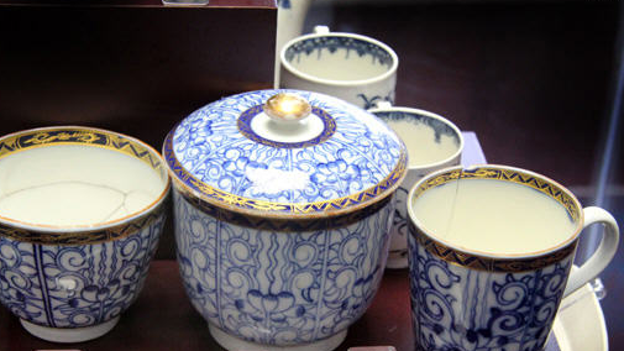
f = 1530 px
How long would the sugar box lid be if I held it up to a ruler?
~3.7 inches.

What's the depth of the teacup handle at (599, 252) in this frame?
~23.8 inches.

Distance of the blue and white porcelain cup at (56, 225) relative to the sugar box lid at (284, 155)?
~3.7 inches.

